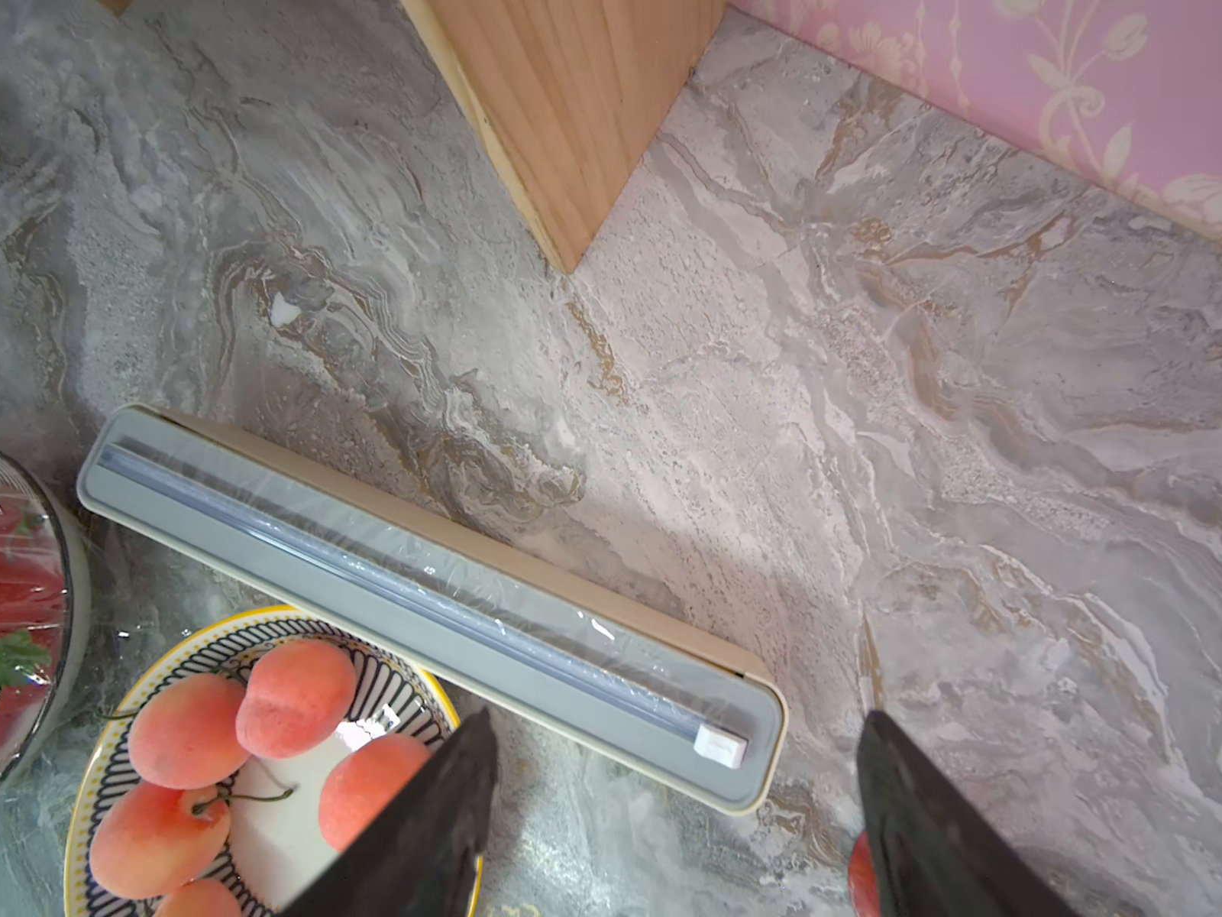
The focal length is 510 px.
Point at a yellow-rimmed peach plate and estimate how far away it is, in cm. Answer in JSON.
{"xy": [279, 854], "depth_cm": 27.5}
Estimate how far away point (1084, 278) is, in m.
0.304
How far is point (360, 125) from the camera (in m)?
0.345
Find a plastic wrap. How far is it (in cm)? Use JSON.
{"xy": [686, 720], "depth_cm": 21.9}
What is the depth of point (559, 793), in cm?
27.7
